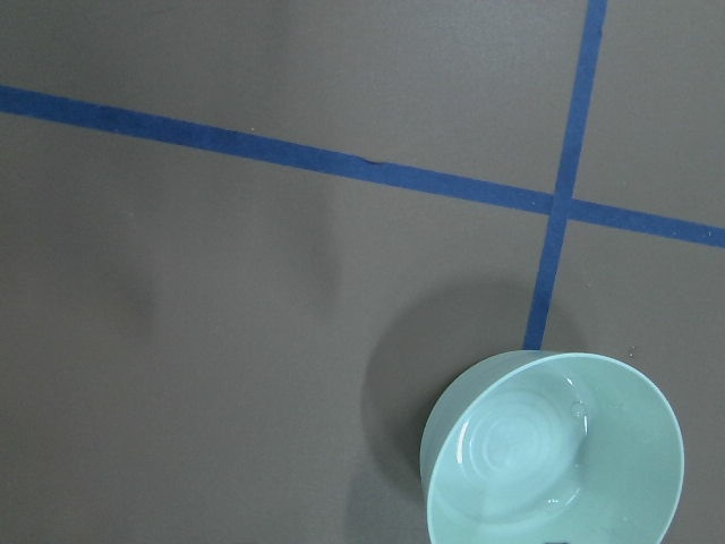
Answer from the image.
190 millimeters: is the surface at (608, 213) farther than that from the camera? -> Yes
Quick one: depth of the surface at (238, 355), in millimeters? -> 233
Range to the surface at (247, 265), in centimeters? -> 22.8
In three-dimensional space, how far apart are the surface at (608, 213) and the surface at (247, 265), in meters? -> 0.176
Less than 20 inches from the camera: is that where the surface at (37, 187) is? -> Yes
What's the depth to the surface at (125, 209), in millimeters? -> 216
